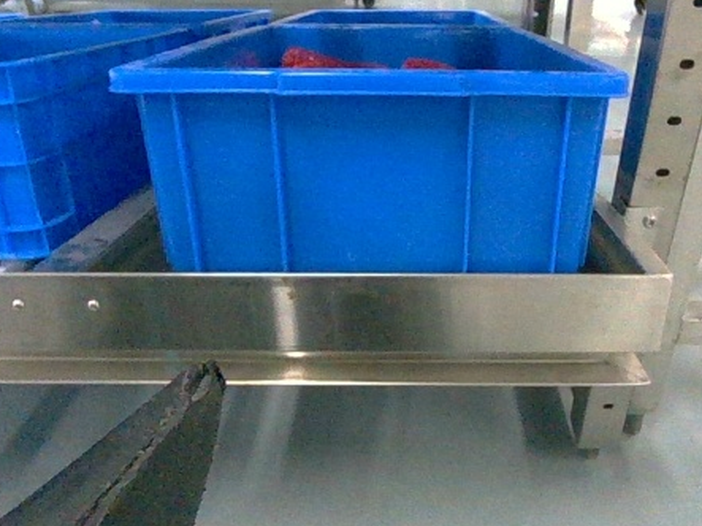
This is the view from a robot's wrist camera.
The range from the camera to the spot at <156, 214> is 25 inches.
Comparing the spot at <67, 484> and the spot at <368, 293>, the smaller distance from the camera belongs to the spot at <67, 484>.
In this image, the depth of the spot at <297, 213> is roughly 19 inches.
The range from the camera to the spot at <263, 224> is 19 inches.
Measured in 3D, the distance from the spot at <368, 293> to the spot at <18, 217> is 12 inches.
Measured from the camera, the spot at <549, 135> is 17 inches away.
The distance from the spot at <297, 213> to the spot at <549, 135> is 8 inches.
